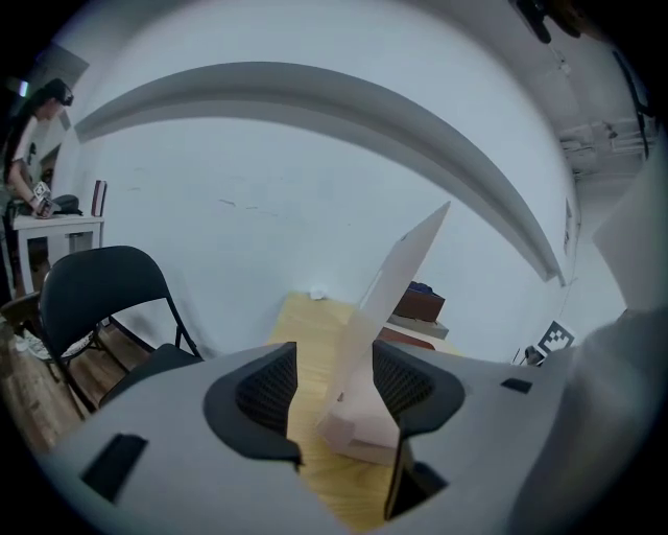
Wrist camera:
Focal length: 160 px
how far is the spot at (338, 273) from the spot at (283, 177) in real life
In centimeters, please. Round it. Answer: Looks like 39 centimeters.
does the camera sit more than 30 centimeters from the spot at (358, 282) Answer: yes
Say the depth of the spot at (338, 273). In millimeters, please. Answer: It's about 575 millimeters away.
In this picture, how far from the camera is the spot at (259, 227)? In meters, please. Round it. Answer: 0.51 meters.
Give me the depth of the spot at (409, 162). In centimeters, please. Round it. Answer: Around 50 centimeters.
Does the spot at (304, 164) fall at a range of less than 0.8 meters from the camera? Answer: yes
